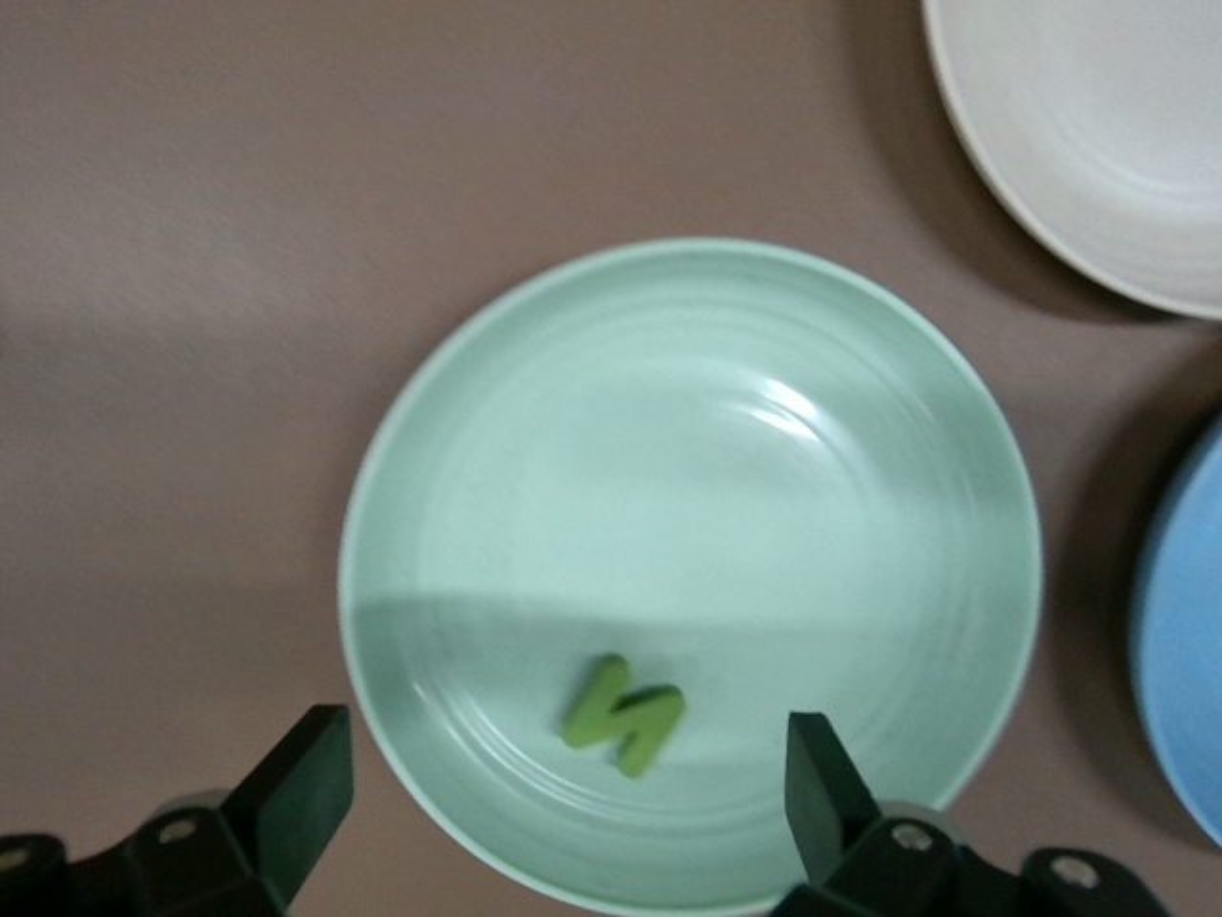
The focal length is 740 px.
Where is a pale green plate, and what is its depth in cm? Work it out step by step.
Pixel: (701, 459)
Endpoints: (382, 749), (988, 395)
Span in pixels = sqrt((988 - 382)^2 + (749 - 395)^2) = 702 px
Real span: about 19.5 cm
Depth = focal length * real span / span in pixels = 740 * 19.5 / 702 = 20.6 cm
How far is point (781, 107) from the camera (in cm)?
21.4
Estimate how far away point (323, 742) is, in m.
0.14
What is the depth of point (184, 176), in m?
0.21
